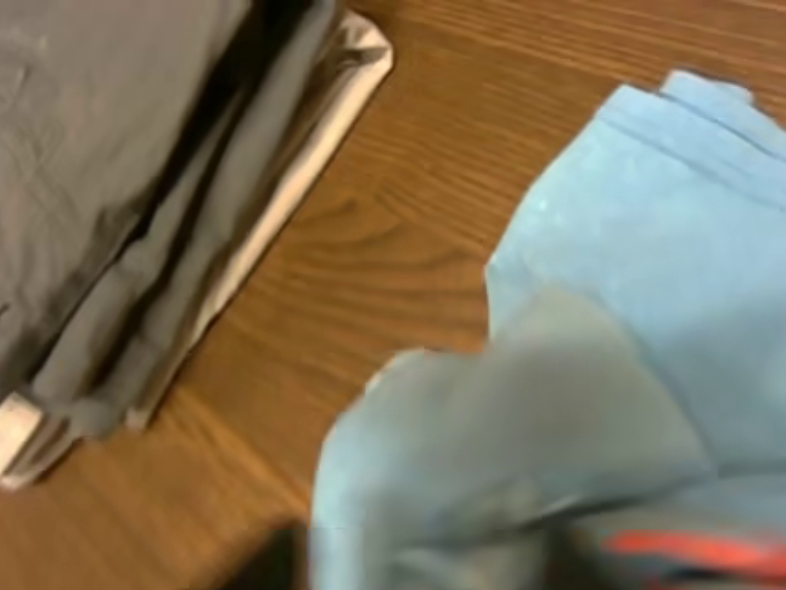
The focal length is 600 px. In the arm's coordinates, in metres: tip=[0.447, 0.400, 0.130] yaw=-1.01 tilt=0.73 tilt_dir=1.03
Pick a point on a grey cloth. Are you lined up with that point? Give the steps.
Grey cloth: at (6, 136)
Going straight down, the gripper lands at: (558, 497)
Error right in the picture ≈ -0.245 m
Error up in the picture ≈ 0.162 m
Picture right, in the arm's axes = (cos(yaw), sin(yaw)) = (cos(-1.01), sin(-1.01)) = (0.532, -0.847)
Picture up, in the arm's axes = (-sin(yaw), cos(yaw)) = (0.847, 0.532)
Move = error right × picture right + error up × picture up = -0.245 × (0.532, -0.847) + 0.162 × (0.847, 0.532) = (0.007, 0.294) m
Target = tip + move = (0.447, 0.400) + (0.007, 0.294) = (0.454, 0.694) m
Length of the move = √(0.007² + 0.294²) = 0.294 m
Lined up (within 0.02 m)? 0.294 ≥ 0.02, so no
